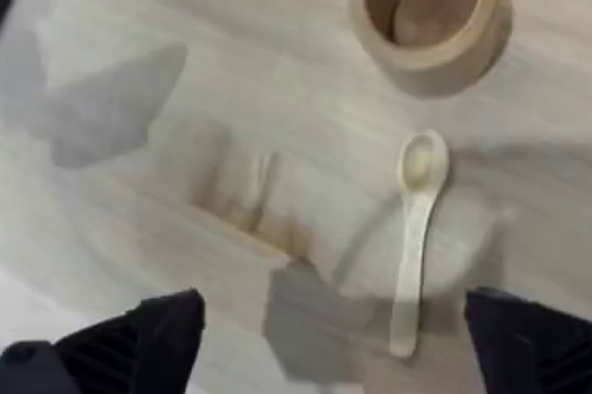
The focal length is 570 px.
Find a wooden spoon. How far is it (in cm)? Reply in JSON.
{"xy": [423, 170], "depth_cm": 27.9}
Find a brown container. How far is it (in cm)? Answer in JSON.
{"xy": [423, 30], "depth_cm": 27.3}
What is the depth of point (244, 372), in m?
0.316
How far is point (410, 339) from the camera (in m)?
0.286
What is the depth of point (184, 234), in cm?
31.9
